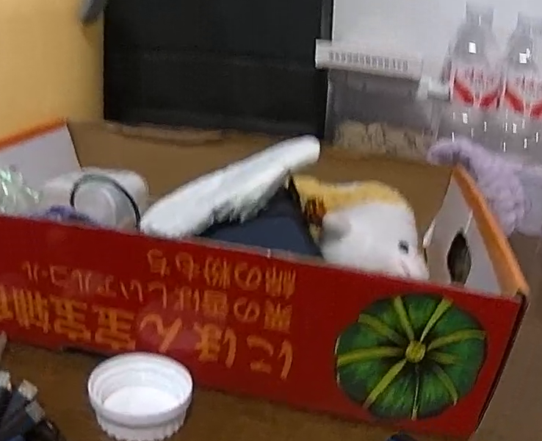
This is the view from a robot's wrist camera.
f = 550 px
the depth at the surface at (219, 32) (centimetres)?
54 centimetres
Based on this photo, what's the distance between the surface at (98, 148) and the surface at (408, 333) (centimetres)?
33 centimetres
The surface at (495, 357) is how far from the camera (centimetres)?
19 centimetres
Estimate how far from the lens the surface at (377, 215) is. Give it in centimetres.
29 centimetres
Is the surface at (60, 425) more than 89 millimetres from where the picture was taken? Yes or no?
yes
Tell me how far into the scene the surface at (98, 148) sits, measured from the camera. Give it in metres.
0.44 metres
